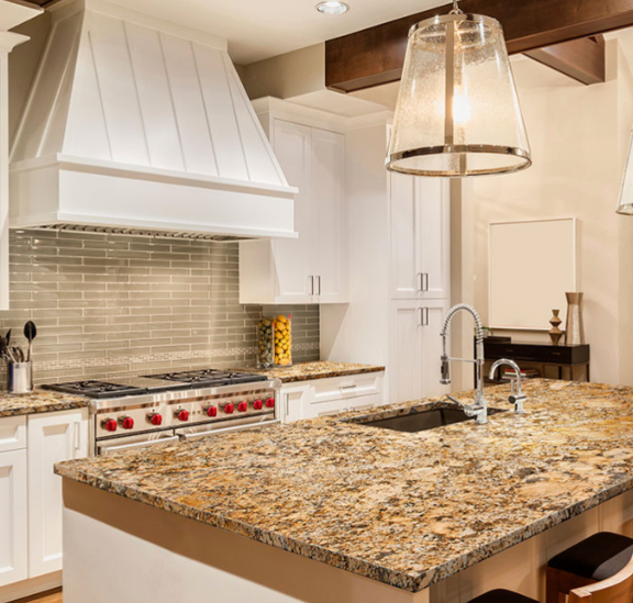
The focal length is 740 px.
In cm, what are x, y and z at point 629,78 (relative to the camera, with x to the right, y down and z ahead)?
(287, -205, 681)

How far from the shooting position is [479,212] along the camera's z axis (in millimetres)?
7614

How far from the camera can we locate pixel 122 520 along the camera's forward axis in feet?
6.85

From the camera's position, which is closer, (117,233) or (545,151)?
(117,233)

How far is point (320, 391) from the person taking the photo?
15.4ft

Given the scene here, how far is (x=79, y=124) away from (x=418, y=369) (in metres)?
2.93

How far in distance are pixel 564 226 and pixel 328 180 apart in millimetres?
2832

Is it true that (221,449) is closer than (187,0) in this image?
Yes

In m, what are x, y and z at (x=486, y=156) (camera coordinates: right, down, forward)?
(0.54, -0.46, 2.34)

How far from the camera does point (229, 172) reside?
419 centimetres

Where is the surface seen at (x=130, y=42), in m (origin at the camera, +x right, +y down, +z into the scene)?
(-1.00, -1.40, 3.93)

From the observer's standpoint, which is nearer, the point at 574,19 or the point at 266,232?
the point at 574,19

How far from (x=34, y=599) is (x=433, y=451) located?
88.5 inches

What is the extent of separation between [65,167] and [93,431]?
125 centimetres

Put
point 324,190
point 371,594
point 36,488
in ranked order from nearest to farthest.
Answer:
point 371,594 < point 36,488 < point 324,190

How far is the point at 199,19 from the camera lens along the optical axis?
4.13m

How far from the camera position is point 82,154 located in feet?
11.5

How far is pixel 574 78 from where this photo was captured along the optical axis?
635cm

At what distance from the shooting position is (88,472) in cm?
209

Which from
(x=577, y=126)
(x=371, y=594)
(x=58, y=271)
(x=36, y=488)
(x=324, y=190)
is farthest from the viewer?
(x=577, y=126)

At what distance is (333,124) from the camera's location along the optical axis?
517 cm

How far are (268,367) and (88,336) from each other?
1260 millimetres

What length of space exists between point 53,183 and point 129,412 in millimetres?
1164
